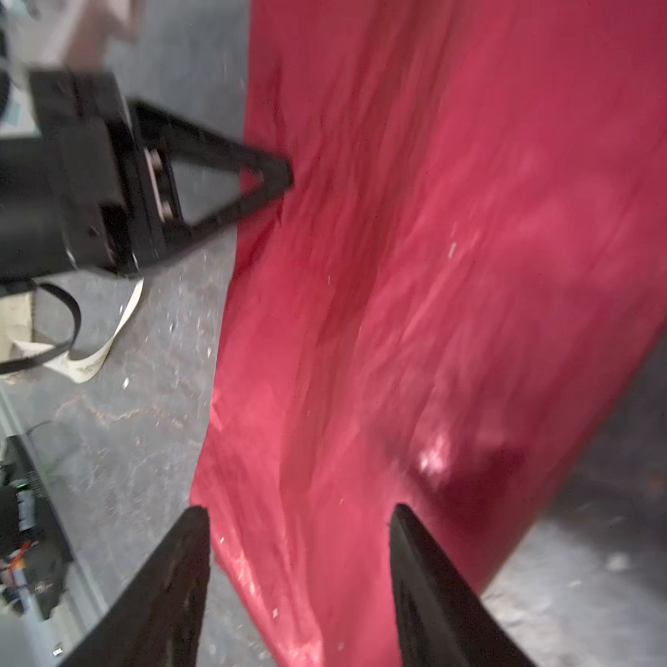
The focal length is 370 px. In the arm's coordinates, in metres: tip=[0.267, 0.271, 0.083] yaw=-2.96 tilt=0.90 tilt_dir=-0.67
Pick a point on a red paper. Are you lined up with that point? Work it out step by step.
Red paper: at (467, 260)
Spot straight below the gripper: (410, 477)
Gap right in the picture ≈ 0.028 m
Gap up in the picture ≈ 0.078 m
Picture right, in the arm's axes = (cos(yaw), sin(yaw)) = (cos(-2.96), sin(-2.96)) = (-0.984, -0.181)
Picture up, in the arm's axes = (-sin(yaw), cos(yaw)) = (0.181, -0.984)
Move = gap right × picture right + gap up × picture up = 0.028 × (-0.984, -0.181) + 0.078 × (0.181, -0.984) = (-0.013, -0.082) m
Goal = tip + move = (0.267, 0.271) + (-0.013, -0.082) = (0.254, 0.189) m
Distance to move = √((-0.013)² + (-0.082)²) = 0.083 m
Lined up (within 0.02 m)? 0.083 ≥ 0.02, so no
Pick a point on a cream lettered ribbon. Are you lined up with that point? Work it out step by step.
Cream lettered ribbon: at (86, 364)
Spot straight below the gripper: (410, 477)
Gap right in the picture ≈ -0.279 m
Gap up in the picture ≈ 0.051 m
Picture right, in the arm's axes = (cos(yaw), sin(yaw)) = (cos(-2.96), sin(-2.96)) = (-0.984, -0.181)
Picture up, in the arm's axes = (-sin(yaw), cos(yaw)) = (0.181, -0.984)
Move = gap right × picture right + gap up × picture up = -0.279 × (-0.984, -0.181) + 0.051 × (0.181, -0.984) = (0.284, 0.000) m
Goal = tip + move = (0.267, 0.271) + (0.284, 0.000) = (0.551, 0.271) m
Distance to move = √(0.284² + 0.000²) = 0.284 m
Lined up (within 0.02 m)? 0.284 ≥ 0.02, so no
